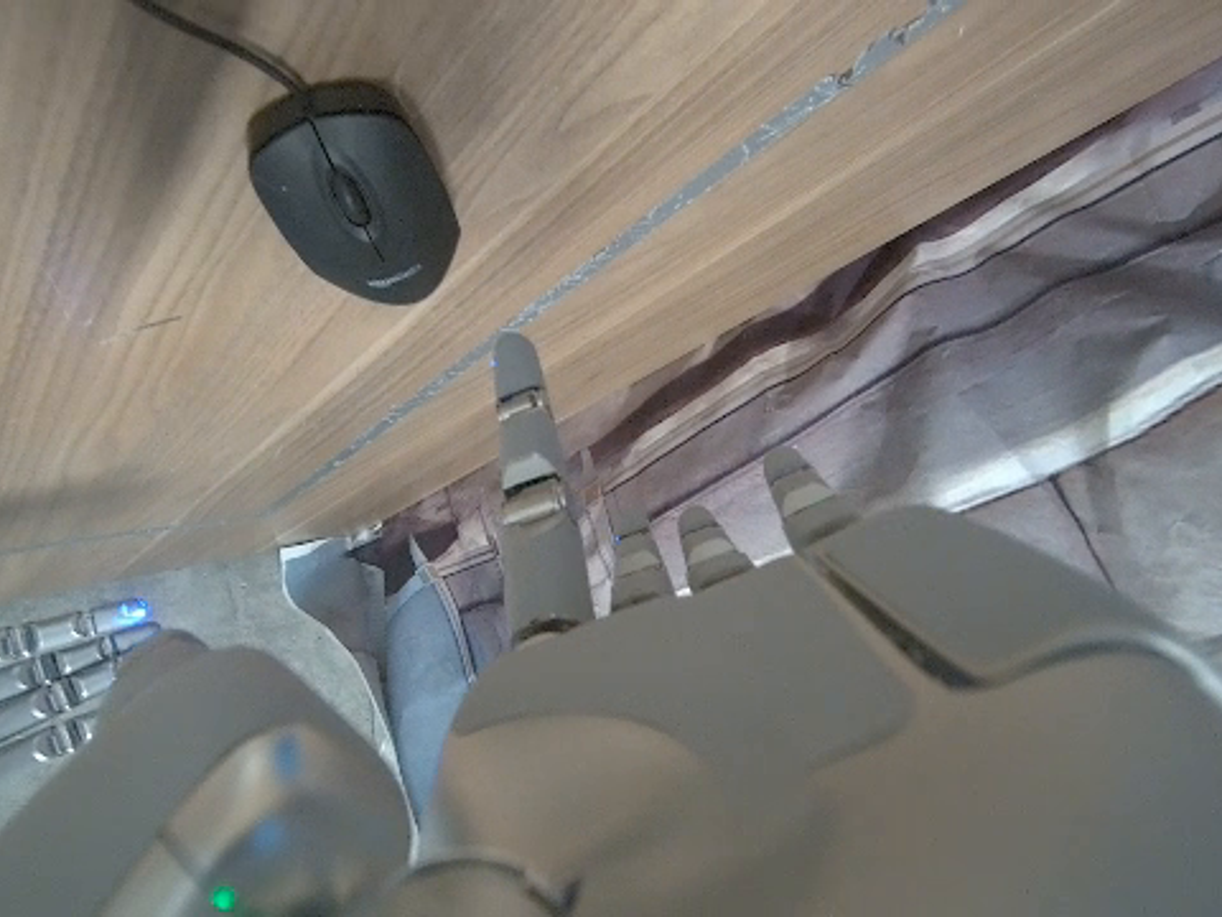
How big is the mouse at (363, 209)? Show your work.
Actual size ≈ 8.2 cm
Endpoints: (297, 94), (416, 302)
Size in pixels = √((416 − 297)² + (302 − 94)²) = 240 px
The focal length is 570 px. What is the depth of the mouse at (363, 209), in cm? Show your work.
Distance from the camera = focal length × actual size ÷ size in pixels = 570 × 8.2 ÷ 240 = 19.5 cm
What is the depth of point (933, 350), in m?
0.465
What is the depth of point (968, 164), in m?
0.387
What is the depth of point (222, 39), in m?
0.150
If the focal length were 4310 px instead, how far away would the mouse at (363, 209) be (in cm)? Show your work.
Distance from the camera = focal length × actual size ÷ size in pixels = 4310 × 8.2 ÷ 240 = 147.3 cm
